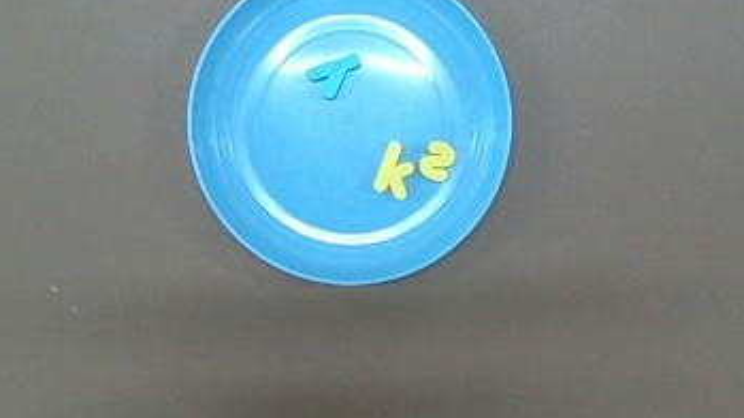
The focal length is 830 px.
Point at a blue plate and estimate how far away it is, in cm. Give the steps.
Location: (350, 124)
Endpoints: (188, 122), (510, 122)
Span in pixels = 510 - 188 = 322 px
True span ≈ 19.7 cm
Distance = focal length * true span / span in pixels = 830 * 19.7 / 322 = 50.8 cm
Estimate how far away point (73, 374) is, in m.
0.546
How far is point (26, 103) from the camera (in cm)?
52.6
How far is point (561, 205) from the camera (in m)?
0.533
